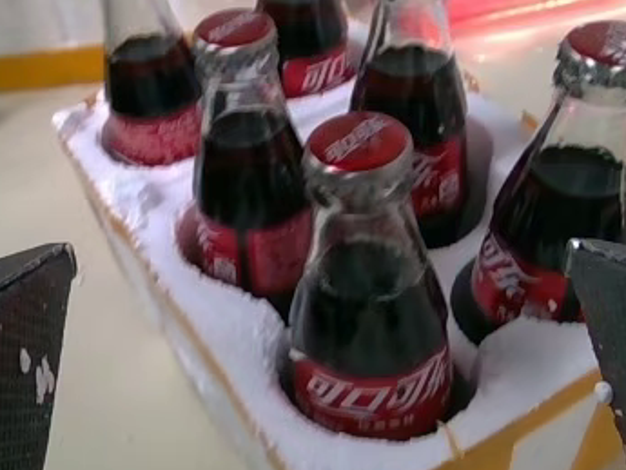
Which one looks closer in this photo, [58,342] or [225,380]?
[58,342]

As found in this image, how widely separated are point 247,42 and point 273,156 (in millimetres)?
41

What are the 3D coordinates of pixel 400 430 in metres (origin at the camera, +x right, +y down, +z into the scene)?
(0.026, 0.060, 0.225)

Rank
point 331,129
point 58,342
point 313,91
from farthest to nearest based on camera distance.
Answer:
point 313,91, point 331,129, point 58,342

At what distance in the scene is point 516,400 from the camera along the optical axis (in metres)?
0.23

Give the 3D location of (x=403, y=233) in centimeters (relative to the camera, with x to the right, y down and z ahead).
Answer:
(2.4, 0.0, 20.1)

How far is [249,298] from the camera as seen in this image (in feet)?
0.86

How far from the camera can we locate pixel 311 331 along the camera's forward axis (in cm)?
21.5

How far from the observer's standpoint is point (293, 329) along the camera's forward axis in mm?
226

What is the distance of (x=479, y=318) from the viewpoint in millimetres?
265

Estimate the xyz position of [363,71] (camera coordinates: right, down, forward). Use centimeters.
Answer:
(2.0, -6.5, 28.9)

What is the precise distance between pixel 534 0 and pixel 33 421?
56.5 cm

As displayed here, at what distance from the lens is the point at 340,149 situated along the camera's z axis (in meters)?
0.19

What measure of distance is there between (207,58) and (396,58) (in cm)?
7.7

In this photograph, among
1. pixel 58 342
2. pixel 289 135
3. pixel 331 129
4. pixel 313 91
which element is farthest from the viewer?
pixel 313 91

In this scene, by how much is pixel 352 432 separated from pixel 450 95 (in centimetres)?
13.6

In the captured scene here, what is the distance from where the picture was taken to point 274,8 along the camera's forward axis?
0.35m

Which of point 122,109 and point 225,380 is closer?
point 225,380

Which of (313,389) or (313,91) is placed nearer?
(313,389)

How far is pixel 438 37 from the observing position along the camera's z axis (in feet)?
0.91

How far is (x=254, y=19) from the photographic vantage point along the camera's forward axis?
0.808 feet

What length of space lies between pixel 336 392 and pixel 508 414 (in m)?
0.05
